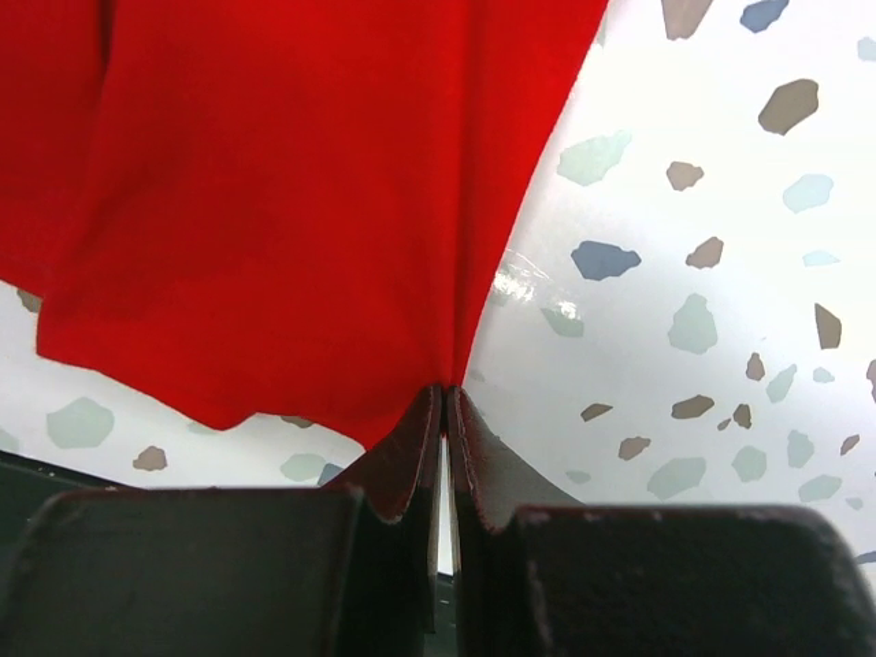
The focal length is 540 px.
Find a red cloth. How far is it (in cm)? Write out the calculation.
Location: (311, 167)
Edge pixels: (94, 136), (507, 237)
Span in the image = √((507 − 94)² + (237 − 136)²) = 425 px
Actual span ≈ 10.2 cm
Distance from the camera = focal length × actual span ÷ span in the image = 540 × 10.2 ÷ 425 = 13.0 cm
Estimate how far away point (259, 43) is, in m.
0.12
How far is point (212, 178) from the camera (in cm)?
13.1
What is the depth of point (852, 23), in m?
0.13
